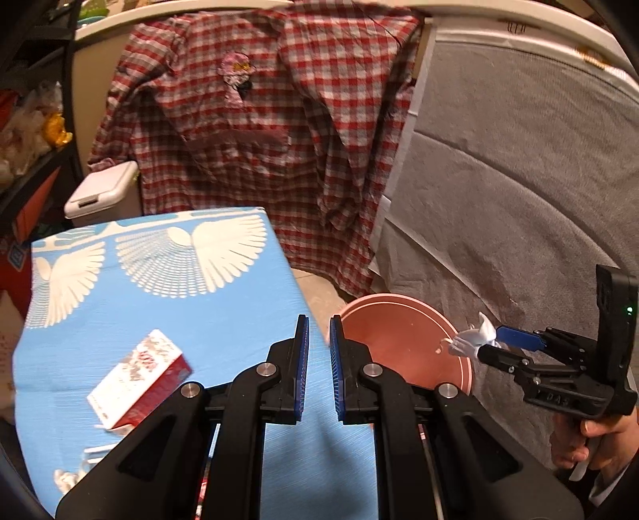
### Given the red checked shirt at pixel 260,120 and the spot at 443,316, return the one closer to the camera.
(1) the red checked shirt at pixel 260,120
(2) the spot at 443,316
2

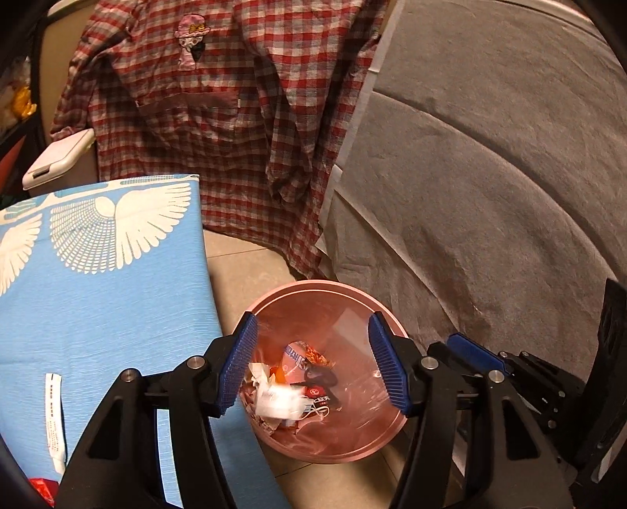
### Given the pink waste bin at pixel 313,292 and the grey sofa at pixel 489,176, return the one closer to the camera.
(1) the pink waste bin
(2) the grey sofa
2

